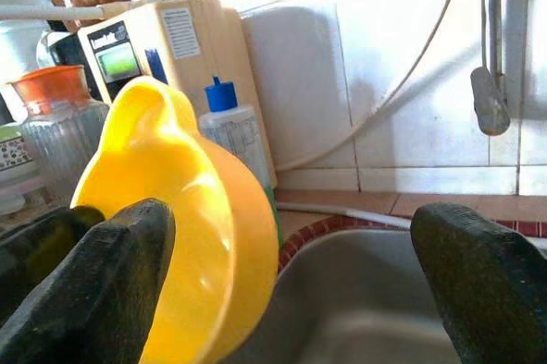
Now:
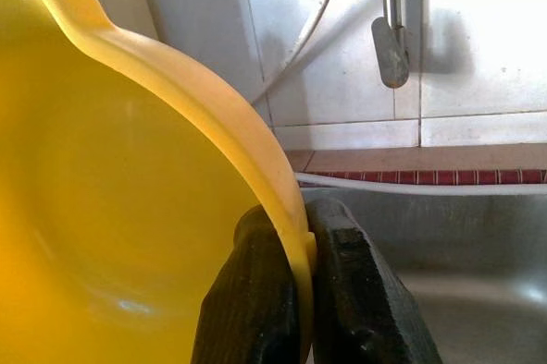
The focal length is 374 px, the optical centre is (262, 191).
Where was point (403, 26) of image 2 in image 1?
[503, 74]
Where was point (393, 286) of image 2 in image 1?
on the gripper
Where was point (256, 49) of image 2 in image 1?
[346, 94]
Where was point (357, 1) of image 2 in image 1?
[453, 50]
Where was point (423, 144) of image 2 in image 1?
[521, 192]
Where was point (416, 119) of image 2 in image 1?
[514, 166]
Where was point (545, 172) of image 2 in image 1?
out of view
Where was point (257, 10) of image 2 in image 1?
[350, 59]
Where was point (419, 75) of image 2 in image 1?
[519, 121]
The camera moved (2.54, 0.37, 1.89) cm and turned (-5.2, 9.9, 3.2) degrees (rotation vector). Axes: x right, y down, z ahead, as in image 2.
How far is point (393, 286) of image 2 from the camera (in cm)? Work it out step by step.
Same point in image 1: it moves with the camera, so can't triangulate
Depth by eye ≈ 6.1 cm
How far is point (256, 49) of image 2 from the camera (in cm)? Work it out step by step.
Same point in image 1: (346, 94)
Lens distortion: small
Corrected for the turn = (346, 94) rotated by (5.2, -9.9, -3.2) degrees = (275, 57)
Shift in x = 275 - 256 = 19 px
Pixels from centre = 275 - 262 = 13 px
Depth = (focal length * move right - pixels from centre * move ahead) / shift = (374 * 2.54 - 13 * 1.89) / 19 = (949.96 - 24.57) / 19 = 925.39 / 19 = 48.7 cm
